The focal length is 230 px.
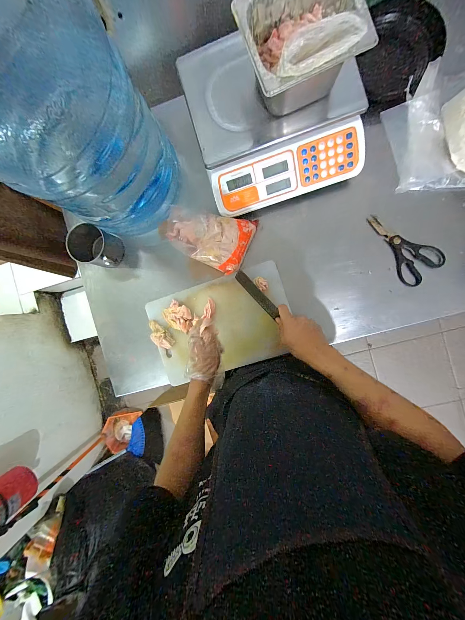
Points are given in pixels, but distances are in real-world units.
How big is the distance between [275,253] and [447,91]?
47.6cm

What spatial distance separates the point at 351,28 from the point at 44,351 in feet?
5.467

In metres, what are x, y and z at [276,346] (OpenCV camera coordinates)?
(0.104, 0.085, 0.541)

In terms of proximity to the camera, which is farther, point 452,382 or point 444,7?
point 452,382

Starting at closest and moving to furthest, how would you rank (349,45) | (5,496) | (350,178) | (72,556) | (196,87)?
(349,45), (196,87), (350,178), (5,496), (72,556)

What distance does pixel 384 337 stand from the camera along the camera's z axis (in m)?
1.294

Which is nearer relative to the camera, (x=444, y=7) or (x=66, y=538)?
(x=444, y=7)

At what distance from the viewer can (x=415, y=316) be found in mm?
539

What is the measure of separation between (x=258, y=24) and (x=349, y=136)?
0.244 metres

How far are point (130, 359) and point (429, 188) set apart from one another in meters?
0.831

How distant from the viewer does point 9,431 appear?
3.504 feet

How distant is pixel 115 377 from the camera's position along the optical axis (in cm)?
62.7

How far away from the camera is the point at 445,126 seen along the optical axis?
0.483 metres

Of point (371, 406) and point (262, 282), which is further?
point (262, 282)

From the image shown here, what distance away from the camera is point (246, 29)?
35.5 centimetres

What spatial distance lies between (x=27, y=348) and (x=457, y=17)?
187.3 cm

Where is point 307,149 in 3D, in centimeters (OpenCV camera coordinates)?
(15.3, -33.0, 47.2)

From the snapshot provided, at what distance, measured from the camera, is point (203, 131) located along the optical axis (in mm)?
464

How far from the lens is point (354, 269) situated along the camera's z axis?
1.777 ft

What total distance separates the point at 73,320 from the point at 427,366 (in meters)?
2.119

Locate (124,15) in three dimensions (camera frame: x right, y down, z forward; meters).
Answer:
(-0.211, -0.577, 0.451)

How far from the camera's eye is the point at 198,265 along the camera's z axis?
1.924 feet

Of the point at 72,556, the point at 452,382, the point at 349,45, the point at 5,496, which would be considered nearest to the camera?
the point at 349,45
